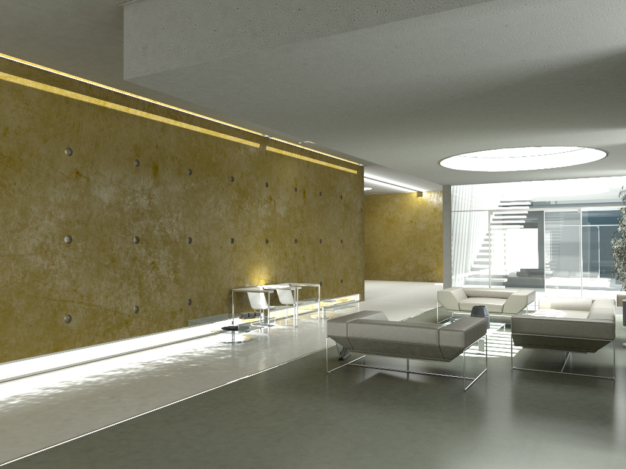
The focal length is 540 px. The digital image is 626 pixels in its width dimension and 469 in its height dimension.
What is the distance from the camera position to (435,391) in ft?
16.8

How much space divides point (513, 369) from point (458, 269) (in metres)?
6.13

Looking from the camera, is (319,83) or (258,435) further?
(319,83)

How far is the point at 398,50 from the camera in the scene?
366cm

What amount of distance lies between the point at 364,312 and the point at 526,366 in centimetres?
191

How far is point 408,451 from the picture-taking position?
3.63 m

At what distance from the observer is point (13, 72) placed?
18.4 ft

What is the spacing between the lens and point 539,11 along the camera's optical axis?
3.06 metres

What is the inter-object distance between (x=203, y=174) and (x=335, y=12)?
16.9 ft

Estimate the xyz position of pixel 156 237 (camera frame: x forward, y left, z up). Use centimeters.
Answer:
(733, 211, -5)

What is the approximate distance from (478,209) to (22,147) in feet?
29.6

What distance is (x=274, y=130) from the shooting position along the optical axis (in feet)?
30.0

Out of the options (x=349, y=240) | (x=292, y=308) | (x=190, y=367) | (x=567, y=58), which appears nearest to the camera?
(x=567, y=58)

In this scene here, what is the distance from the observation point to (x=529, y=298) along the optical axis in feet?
29.0

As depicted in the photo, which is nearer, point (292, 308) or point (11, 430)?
point (11, 430)

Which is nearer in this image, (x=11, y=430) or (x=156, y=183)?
(x=11, y=430)

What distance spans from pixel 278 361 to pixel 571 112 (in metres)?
4.16

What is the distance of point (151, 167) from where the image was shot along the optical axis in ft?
23.9

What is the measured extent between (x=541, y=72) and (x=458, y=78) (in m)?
0.62

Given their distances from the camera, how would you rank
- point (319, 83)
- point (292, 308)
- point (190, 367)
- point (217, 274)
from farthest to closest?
point (292, 308) → point (217, 274) → point (190, 367) → point (319, 83)

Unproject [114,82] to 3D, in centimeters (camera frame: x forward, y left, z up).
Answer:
(636, 233, 179)

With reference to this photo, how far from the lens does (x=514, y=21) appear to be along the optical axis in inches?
125

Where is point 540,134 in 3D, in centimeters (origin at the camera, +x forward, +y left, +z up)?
(647, -272, 120)
